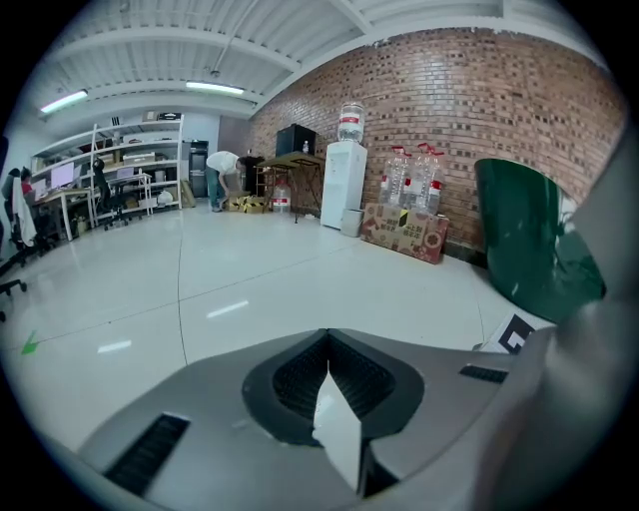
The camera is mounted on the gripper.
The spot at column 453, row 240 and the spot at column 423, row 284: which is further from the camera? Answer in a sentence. Of the two, the spot at column 453, row 240 and the spot at column 423, row 284, the farther is the spot at column 453, row 240.
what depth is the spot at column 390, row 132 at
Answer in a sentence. Looking through the camera, the spot at column 390, row 132 is about 1206 mm away.
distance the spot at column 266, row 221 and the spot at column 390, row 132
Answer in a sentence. The direct distance between the spot at column 266, row 221 and the spot at column 390, row 132 works out to 1655 mm.
